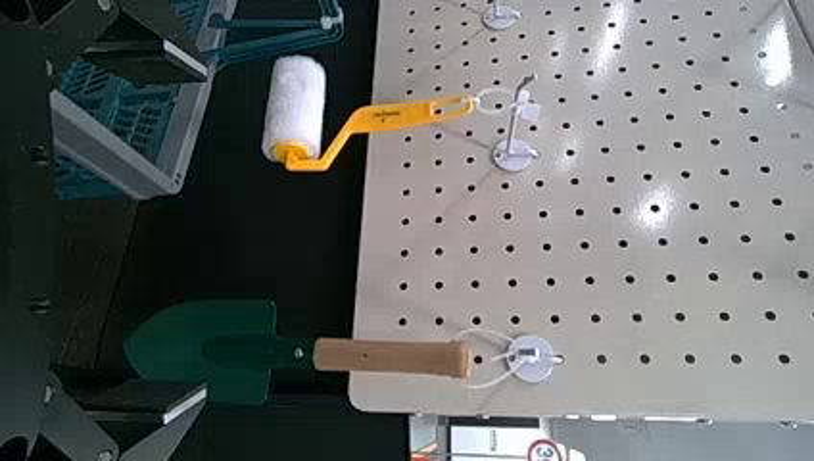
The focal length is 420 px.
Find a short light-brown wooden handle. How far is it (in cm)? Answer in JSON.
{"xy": [442, 360], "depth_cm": 22.0}
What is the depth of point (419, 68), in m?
0.431
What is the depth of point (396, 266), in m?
0.347
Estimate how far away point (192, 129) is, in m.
0.311
